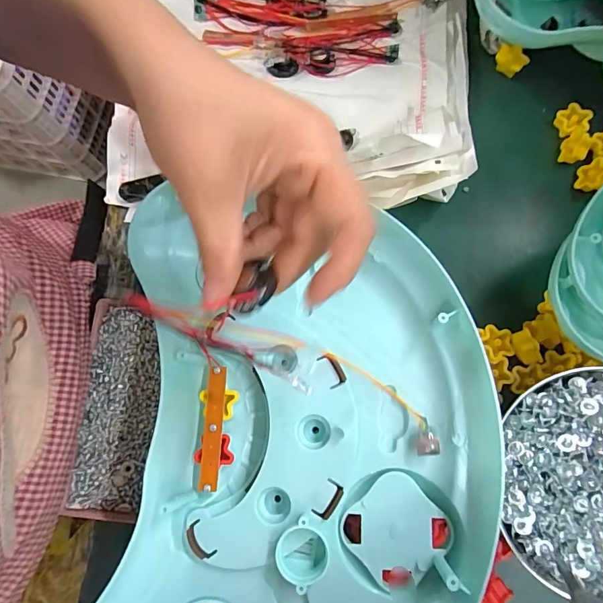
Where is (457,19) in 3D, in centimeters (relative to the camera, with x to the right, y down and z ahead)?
(13.8, -24.8, 35.6)

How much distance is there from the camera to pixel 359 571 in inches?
9.13

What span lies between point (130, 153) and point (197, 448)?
0.258 m

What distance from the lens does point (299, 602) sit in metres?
0.235

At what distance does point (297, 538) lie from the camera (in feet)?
0.775

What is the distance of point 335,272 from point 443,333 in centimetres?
11.9

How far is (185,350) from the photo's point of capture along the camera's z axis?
0.814 ft

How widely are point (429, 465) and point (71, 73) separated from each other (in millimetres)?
299

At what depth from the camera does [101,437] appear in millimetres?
304

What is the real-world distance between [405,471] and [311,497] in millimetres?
60

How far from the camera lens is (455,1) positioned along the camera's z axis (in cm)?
35.4

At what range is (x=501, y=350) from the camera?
288 millimetres

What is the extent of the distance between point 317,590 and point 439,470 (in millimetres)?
102

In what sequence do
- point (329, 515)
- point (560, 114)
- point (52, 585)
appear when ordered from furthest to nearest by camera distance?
point (560, 114) → point (52, 585) → point (329, 515)

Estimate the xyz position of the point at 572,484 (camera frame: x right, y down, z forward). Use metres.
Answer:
(0.165, 0.111, 0.234)

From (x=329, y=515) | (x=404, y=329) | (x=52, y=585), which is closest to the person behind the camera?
(x=329, y=515)

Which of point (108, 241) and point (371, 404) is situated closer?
point (371, 404)

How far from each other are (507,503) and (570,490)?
0.039 meters

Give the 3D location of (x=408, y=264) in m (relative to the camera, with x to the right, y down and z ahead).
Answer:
(0.069, -0.024, 0.256)

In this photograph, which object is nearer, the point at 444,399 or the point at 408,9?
the point at 444,399

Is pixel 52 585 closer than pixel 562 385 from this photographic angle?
No

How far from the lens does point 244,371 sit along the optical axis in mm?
286

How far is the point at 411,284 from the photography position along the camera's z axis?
259 mm
